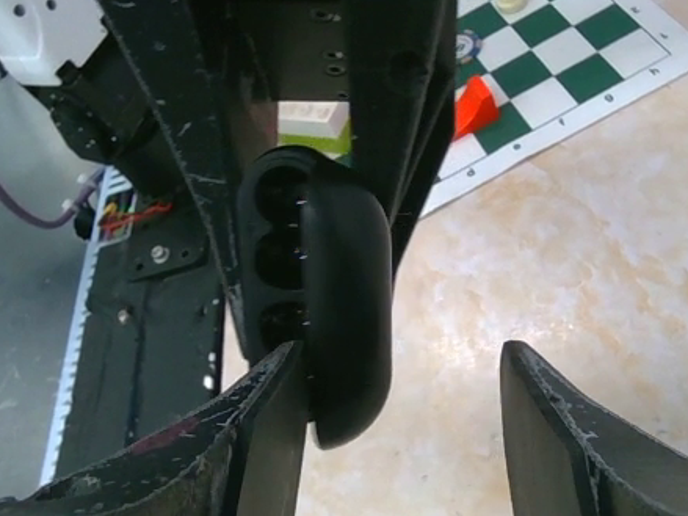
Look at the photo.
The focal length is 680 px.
Camera distance of pixel (35, 352)? No need to be exact.

548 mm

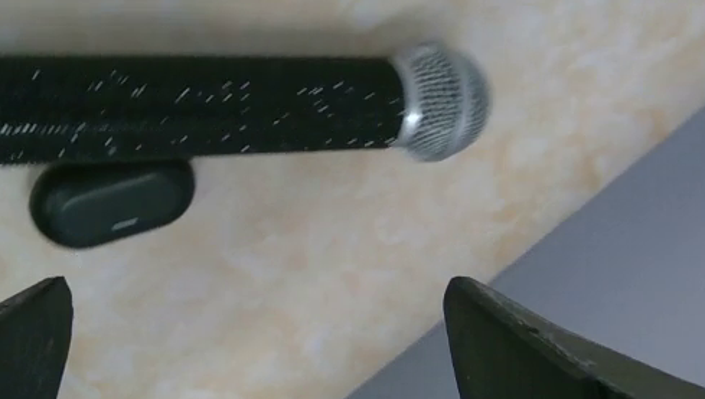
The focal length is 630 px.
Camera distance of pixel (620, 314)? No need to be exact.

431 mm

